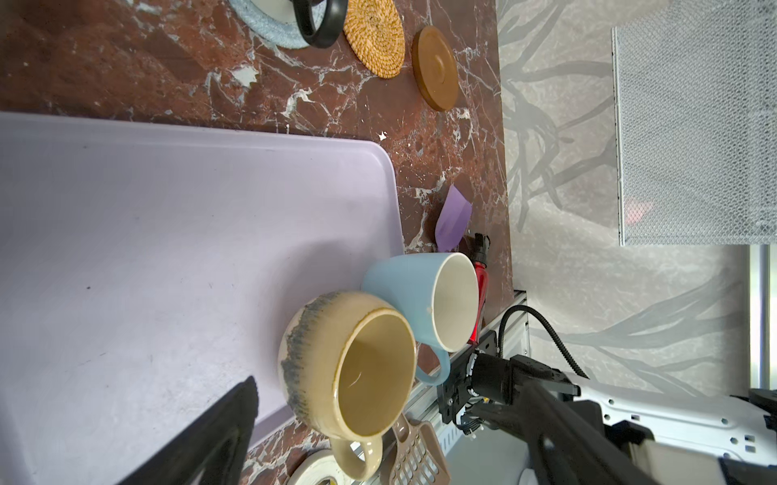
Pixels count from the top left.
Query: Determine the lateral and vertical displacement of the end effector required to align it with the round woven tan rattan coaster at pixel 373,26 in the gripper frame. No need to be exact.
Result: left 11 mm / up 156 mm
Query: Would a 200 mm advance of the TCP along its approach vector fall short of the round woven tan rattan coaster at pixel 373,26?
Result: yes
